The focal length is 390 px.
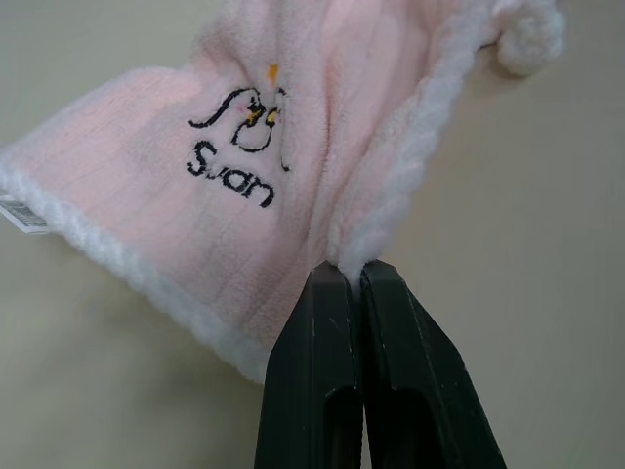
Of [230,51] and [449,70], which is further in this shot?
[230,51]

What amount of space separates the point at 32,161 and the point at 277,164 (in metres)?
0.091

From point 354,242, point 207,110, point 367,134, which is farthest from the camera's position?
point 207,110

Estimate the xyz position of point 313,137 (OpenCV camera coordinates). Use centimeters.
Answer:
(0.1, -3.2, 12.5)

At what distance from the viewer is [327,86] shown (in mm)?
131

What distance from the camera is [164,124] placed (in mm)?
155

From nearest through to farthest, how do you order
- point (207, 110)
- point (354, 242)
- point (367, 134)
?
point (354, 242)
point (367, 134)
point (207, 110)

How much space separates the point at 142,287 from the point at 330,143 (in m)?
0.077

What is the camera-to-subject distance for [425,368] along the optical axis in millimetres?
60

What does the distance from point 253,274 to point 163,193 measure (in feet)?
0.170

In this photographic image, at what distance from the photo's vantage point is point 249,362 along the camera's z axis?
4.25 inches

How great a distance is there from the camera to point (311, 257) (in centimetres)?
10.5

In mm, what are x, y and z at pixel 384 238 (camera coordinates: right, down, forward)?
(16, 1, 87)

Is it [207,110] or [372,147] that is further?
[207,110]

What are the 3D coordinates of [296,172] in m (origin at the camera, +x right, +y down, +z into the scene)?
(-0.005, -0.020, 0.124)

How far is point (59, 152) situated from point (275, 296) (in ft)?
0.339

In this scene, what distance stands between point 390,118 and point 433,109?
0.038 feet

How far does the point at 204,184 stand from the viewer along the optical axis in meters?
0.143

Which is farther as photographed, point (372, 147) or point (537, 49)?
point (537, 49)

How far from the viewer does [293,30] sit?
5.36 inches

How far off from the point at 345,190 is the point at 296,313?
39 millimetres

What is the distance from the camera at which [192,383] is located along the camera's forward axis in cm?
11.5

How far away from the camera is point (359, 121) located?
4.68 inches
